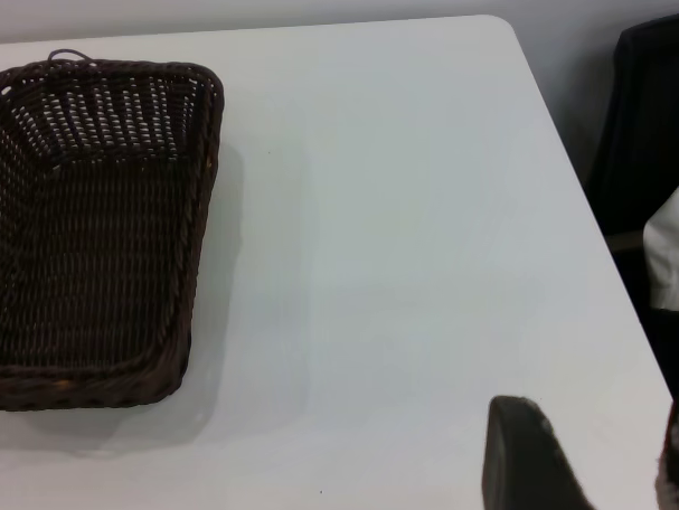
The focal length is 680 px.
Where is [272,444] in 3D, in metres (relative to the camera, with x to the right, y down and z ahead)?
(-0.047, 0.133, 0.476)

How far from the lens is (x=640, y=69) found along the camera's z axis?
2.892 ft

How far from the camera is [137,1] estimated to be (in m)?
0.747

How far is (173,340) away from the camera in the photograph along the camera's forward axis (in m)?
0.440

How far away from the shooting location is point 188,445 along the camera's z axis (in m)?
0.475

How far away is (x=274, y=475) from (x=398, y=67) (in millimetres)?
420

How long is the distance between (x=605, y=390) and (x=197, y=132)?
1.303 feet

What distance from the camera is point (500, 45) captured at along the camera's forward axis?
71.7 cm

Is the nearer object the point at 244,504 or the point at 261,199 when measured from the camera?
the point at 244,504

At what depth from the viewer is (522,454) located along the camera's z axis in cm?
10.1

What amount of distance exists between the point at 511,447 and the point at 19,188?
1.893 feet

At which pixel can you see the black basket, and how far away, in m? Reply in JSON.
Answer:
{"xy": [85, 224], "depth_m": 0.584}

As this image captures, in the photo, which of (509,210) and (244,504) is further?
(509,210)

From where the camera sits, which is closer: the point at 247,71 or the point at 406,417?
the point at 406,417

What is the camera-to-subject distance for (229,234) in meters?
0.572

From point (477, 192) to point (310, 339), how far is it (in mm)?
205

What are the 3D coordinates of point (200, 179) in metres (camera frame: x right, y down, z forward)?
(-0.106, -0.058, 0.522)

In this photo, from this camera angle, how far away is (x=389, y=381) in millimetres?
502
